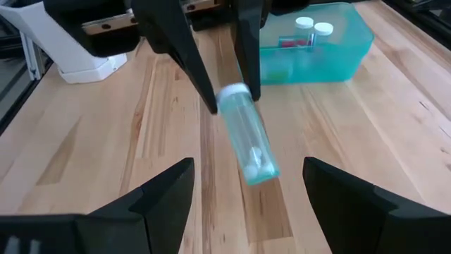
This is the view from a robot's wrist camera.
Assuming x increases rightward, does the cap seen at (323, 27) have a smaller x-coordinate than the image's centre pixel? no
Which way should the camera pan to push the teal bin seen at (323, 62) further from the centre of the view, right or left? left
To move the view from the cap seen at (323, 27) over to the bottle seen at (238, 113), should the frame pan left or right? left
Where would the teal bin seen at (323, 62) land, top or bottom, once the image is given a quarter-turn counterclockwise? top
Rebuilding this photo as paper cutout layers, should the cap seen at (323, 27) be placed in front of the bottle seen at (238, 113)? no
